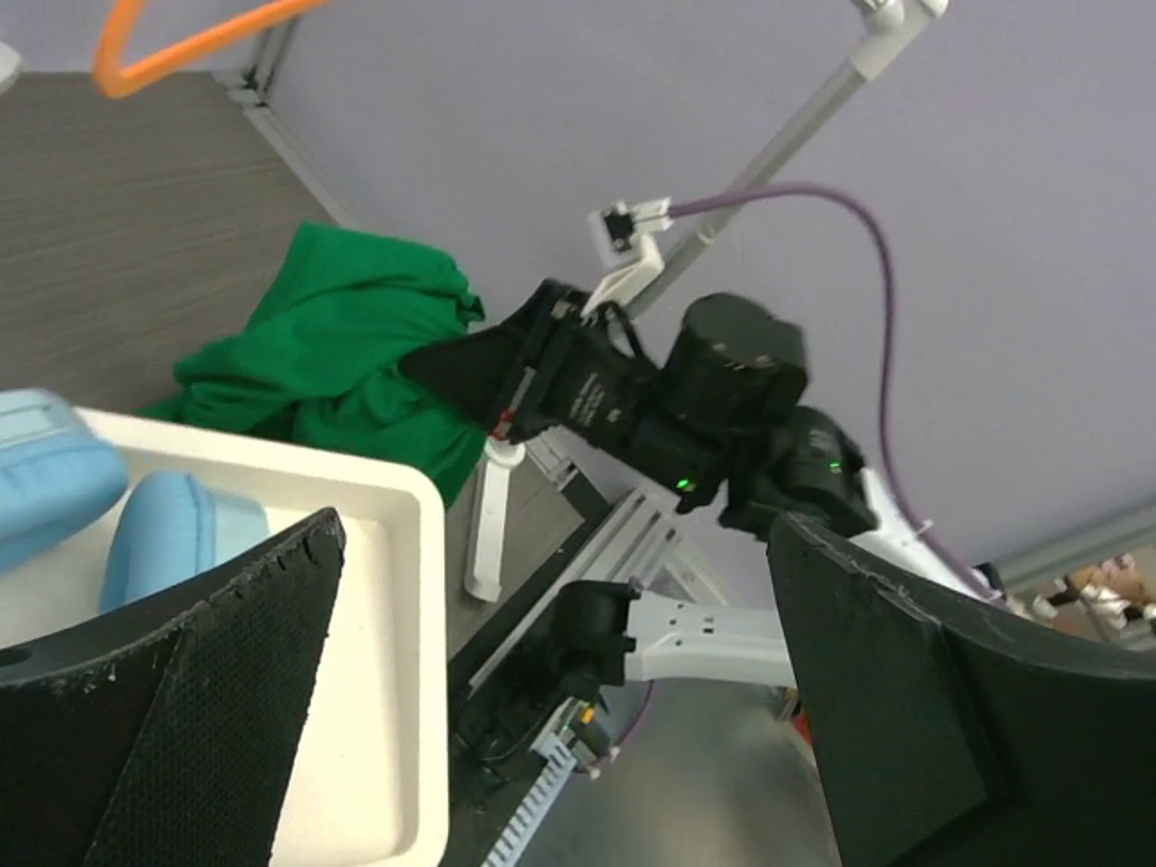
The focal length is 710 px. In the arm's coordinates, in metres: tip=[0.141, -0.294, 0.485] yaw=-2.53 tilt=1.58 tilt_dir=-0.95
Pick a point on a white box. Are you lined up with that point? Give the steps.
White box: pixel (367, 802)
Spot straight below the gripper: (127, 864)
Offset right in the picture ≈ 0.056 m
Offset up in the picture ≈ -0.004 m
Picture right, in the arm's axes = (cos(yaw), sin(yaw)) = (cos(-2.53), sin(-2.53)) = (-0.819, -0.574)
Picture up, in the arm's axes = (-sin(yaw), cos(yaw)) = (0.574, -0.819)
Move = offset right × picture right + offset up × picture up = 0.056 × (-0.819, -0.574) + (-0.004) × (0.574, -0.819) = (-0.048, -0.029) m
Goal = tip + move = (0.141, -0.294) + (-0.048, -0.029) = (0.093, -0.323) m
Distance to move = √((-0.048)² + (-0.029)²) = 0.056 m
Lined up (within 0.02 m)? 0.056 ≥ 0.02, so no
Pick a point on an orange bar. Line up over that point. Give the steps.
Orange bar: pixel (118, 82)
Spot straight below the gripper: (127, 864)
Offset right in the picture ≈ -0.153 m
Offset up in the picture ≈ 0.231 m
Picture right, in the arm's axes = (cos(yaw), sin(yaw)) = (cos(-2.53), sin(-2.53)) = (-0.819, -0.574)
Picture up, in the arm's axes = (-sin(yaw), cos(yaw)) = (0.574, -0.819)
Move = offset right × picture right + offset up × picture up = -0.153 × (-0.819, -0.574) + 0.231 × (0.574, -0.819) = (0.258, -0.101) m
Goal = tip + move = (0.141, -0.294) + (0.258, -0.101) = (0.399, -0.395) m
Distance to move = √(0.258² + (-0.101)²) = 0.277 m
Already lined up (within 0.02 m)? 0.277 ≥ 0.02, so no
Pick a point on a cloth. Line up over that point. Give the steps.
Cloth: pixel (354, 298)
Spot straight below the gripper: (127, 864)
Offset right in the picture ≈ -0.017 m, after correcting for the viewing angle (in raw pixels, the point is right of the landing spot)
Offset up in the picture ≈ 0.276 m
Picture right, in the arm's axes = (cos(yaw), sin(yaw)) = (cos(-2.53), sin(-2.53)) = (-0.819, -0.574)
Picture up, in the arm's axes = (-sin(yaw), cos(yaw)) = (0.574, -0.819)
Move = offset right × picture right + offset up × picture up = -0.017 × (-0.819, -0.574) + 0.276 × (0.574, -0.819) = (0.172, -0.216) m
Goal = tip + move = (0.141, -0.294) + (0.172, -0.216) = (0.313, -0.510) m
Distance to move = √(0.172² + (-0.216)²) = 0.276 m
Already lined up (within 0.02 m)? 0.276 ≥ 0.02, so no
